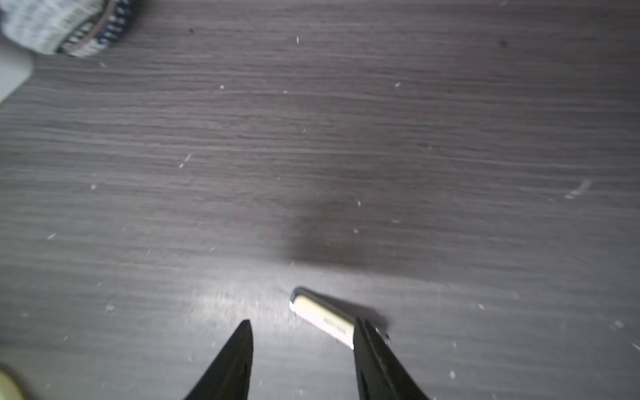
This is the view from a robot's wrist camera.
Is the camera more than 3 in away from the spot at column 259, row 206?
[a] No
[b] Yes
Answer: b
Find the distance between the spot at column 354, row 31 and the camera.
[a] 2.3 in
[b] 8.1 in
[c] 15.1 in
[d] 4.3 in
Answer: d
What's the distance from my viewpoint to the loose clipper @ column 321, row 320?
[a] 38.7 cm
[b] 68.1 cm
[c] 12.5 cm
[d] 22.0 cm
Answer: c
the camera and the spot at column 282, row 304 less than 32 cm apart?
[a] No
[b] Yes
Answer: b
